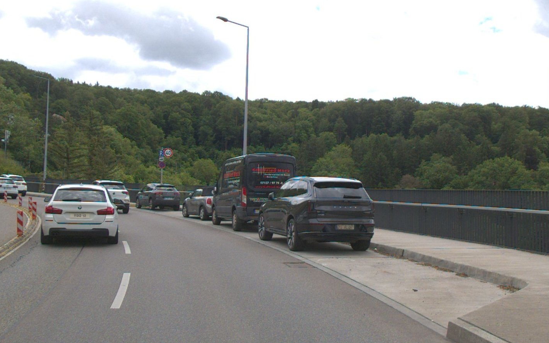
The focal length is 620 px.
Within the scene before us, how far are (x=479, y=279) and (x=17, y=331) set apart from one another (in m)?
7.50

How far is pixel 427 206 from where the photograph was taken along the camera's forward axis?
738 inches

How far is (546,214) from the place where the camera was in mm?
13604

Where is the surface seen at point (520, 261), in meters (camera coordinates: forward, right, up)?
(11.92, 4.65, -1.62)

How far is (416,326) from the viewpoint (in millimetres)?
6962

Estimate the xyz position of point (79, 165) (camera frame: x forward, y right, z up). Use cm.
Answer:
(7192, -2266, 71)

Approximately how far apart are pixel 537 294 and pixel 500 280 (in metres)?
2.22

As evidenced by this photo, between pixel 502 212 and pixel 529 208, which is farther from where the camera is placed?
pixel 502 212

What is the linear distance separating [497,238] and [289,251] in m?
5.14

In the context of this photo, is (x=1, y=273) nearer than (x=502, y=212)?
Yes

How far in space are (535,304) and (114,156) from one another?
2515 inches

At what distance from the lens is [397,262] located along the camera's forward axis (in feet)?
42.9

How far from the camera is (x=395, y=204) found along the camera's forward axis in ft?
67.5

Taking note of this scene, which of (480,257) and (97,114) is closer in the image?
(480,257)

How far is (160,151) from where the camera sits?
132 ft

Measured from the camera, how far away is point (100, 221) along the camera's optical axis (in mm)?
14273

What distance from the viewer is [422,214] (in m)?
19.1

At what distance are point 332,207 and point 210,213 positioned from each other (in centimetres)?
1331

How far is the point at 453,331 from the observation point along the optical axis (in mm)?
6601

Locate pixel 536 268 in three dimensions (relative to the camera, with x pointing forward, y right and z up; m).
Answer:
(10.81, 4.50, -1.59)

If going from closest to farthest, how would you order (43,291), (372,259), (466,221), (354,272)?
1. (43,291)
2. (354,272)
3. (372,259)
4. (466,221)

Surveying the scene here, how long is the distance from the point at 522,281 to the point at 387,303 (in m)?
2.64

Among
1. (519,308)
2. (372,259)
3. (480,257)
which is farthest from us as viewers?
(372,259)
